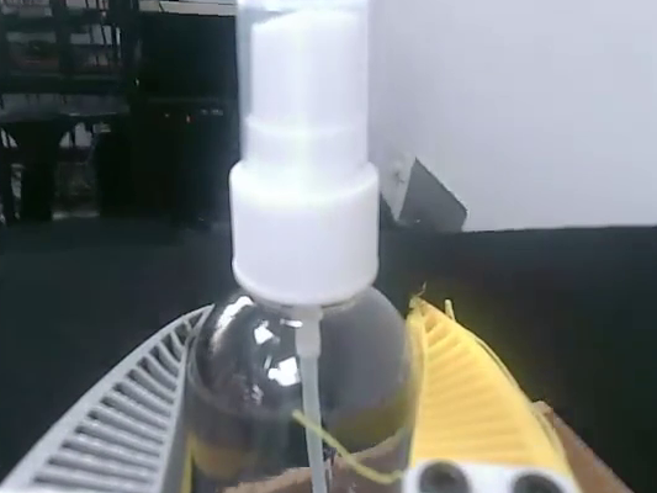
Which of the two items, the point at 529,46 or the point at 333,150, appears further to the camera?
the point at 529,46

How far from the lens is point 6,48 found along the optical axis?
985 mm

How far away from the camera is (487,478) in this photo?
0.255 feet

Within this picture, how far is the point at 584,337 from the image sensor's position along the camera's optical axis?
0.42 meters

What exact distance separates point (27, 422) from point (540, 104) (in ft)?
3.38

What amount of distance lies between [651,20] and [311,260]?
95.8 centimetres

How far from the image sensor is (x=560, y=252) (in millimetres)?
520

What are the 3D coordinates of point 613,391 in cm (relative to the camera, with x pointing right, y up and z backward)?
(18.6, -9.4, -38.0)

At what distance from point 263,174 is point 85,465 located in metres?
0.05

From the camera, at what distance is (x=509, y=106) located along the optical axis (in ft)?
3.81

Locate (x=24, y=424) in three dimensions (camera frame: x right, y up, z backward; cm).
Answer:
(-16.1, -9.4, -29.4)

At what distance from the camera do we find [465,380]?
0.336ft

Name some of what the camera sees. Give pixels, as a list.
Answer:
- clear bottle [292,367]

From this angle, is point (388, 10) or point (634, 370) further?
point (388, 10)

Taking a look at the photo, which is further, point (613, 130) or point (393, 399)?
point (613, 130)

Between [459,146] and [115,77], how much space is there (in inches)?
30.95

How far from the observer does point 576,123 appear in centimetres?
100.4

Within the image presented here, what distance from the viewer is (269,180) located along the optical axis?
0.09 meters
